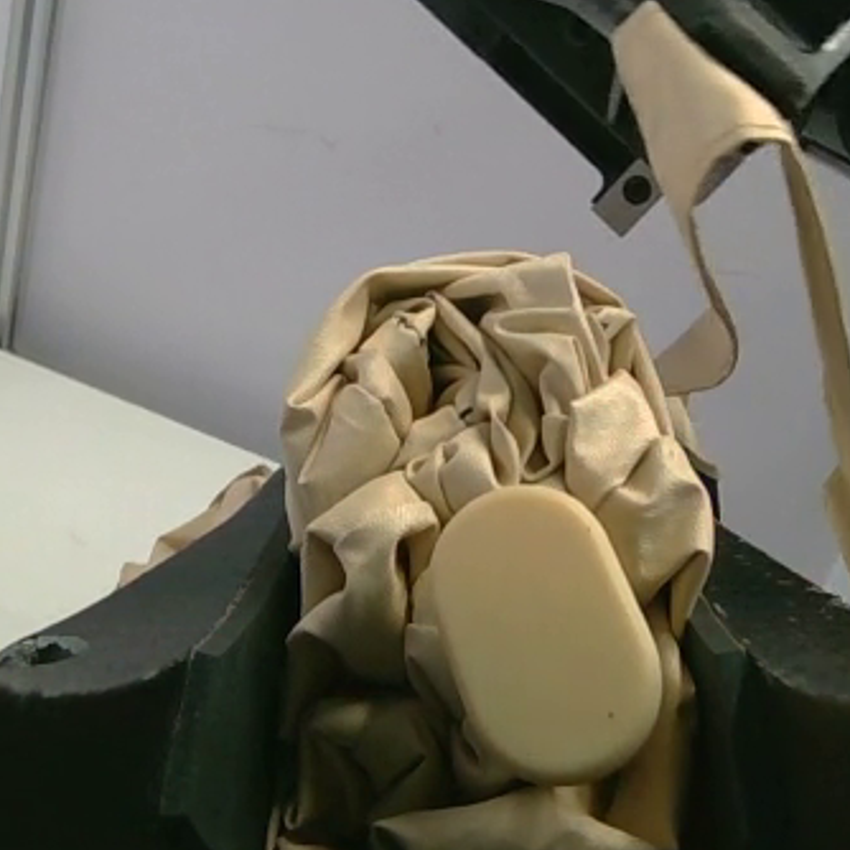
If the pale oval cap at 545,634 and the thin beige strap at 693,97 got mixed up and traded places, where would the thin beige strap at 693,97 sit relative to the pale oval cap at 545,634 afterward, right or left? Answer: left
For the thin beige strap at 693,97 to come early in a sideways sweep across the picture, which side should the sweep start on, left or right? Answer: right
